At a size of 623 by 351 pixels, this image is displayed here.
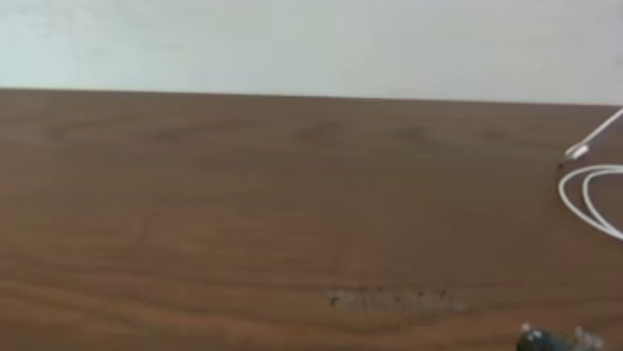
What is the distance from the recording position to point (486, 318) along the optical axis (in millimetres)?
352

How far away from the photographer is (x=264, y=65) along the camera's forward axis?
60.5cm

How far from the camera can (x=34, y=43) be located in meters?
0.584

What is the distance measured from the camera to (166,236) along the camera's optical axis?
396 mm

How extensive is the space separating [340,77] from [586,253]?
29.3cm

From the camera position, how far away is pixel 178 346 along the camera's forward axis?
31.2cm

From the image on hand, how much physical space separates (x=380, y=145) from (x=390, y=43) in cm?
12.6

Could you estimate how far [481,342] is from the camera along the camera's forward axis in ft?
1.100

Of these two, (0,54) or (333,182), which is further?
(0,54)

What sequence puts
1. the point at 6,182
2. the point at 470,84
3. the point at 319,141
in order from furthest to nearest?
the point at 470,84 → the point at 319,141 → the point at 6,182

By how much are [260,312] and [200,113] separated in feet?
0.940

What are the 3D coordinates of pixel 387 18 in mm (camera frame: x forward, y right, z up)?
(586, 70, 152)

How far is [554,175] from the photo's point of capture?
0.503m

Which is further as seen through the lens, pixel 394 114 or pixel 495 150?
pixel 394 114

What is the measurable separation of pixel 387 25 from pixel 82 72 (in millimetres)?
322

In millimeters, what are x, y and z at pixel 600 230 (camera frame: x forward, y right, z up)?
(438, 196, -39)

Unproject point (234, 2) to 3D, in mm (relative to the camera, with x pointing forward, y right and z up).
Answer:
(572, -78, 171)

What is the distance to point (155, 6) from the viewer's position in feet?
1.871

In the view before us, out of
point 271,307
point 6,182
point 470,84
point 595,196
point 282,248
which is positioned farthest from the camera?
point 470,84

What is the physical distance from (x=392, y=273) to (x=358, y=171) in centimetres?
12.7

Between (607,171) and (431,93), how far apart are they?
182 mm

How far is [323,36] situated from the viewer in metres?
0.592

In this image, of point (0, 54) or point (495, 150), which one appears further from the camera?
point (0, 54)
